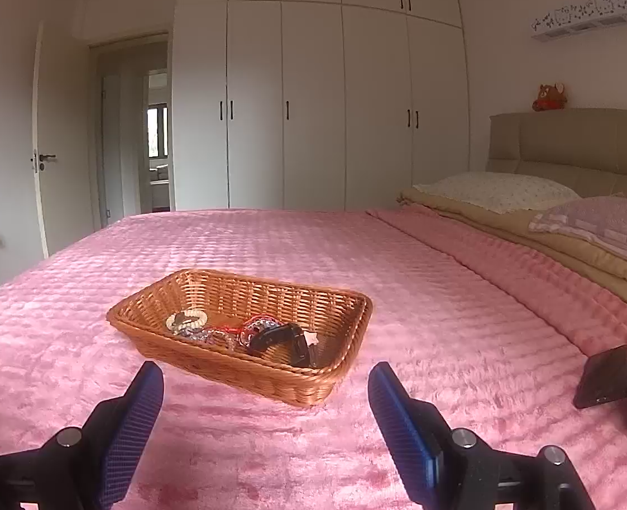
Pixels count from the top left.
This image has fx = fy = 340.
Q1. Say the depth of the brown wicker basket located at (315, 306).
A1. 45 centimetres

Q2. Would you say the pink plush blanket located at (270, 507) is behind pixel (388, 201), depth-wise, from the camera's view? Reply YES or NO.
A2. NO

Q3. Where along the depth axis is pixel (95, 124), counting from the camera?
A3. 305 centimetres

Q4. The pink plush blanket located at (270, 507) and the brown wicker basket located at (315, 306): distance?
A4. 28 centimetres

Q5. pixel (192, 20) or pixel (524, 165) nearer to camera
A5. pixel (524, 165)

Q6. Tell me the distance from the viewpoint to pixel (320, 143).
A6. 215 centimetres

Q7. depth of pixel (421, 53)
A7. 207 centimetres

